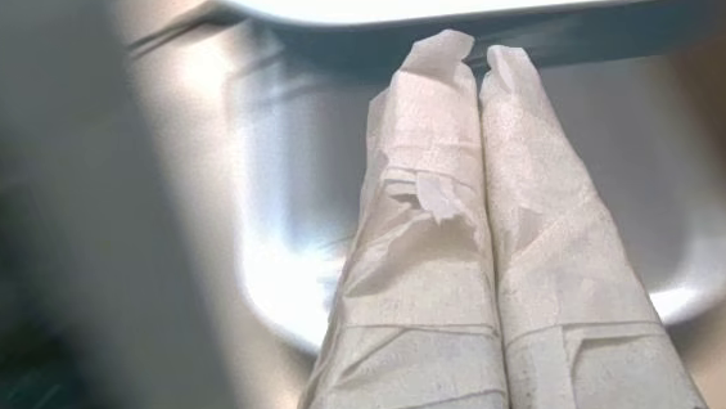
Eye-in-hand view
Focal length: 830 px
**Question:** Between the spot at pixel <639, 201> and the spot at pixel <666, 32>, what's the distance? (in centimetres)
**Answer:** 20.0 centimetres.

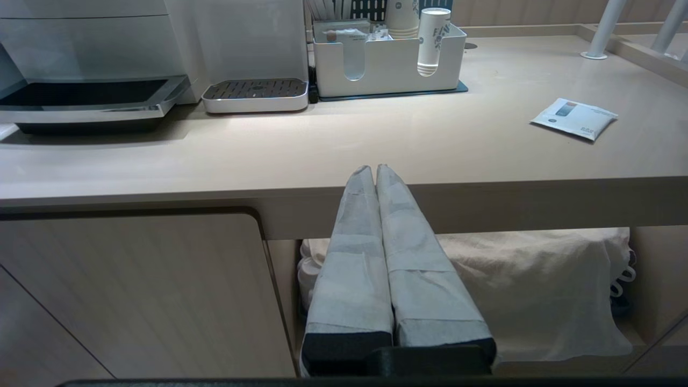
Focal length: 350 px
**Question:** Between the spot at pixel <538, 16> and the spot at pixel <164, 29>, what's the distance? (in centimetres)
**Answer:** 97.4 centimetres.

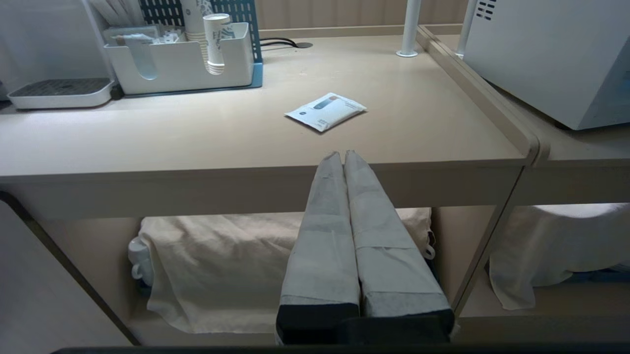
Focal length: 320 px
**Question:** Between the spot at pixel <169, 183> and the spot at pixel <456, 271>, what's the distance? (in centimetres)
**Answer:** 63.2 centimetres.

